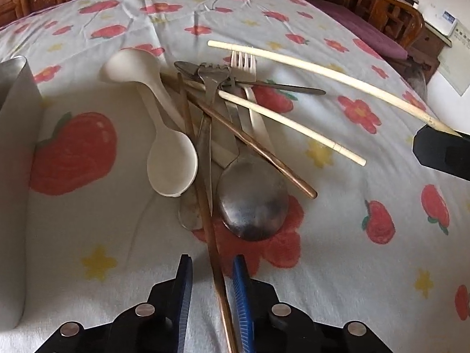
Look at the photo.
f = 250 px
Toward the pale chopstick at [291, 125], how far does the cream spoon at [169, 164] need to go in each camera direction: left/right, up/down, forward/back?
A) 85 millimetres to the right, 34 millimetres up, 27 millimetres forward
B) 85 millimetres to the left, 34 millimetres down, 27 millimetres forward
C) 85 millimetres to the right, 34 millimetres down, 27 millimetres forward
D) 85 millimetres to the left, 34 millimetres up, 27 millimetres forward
A)
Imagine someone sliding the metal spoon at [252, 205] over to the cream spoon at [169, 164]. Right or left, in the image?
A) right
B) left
B)
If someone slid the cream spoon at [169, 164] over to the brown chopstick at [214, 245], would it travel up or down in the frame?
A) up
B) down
B)
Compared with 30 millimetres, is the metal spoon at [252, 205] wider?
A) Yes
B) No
A)
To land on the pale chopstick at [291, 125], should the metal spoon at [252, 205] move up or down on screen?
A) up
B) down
A)
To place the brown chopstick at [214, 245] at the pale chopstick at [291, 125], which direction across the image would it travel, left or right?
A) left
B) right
B)
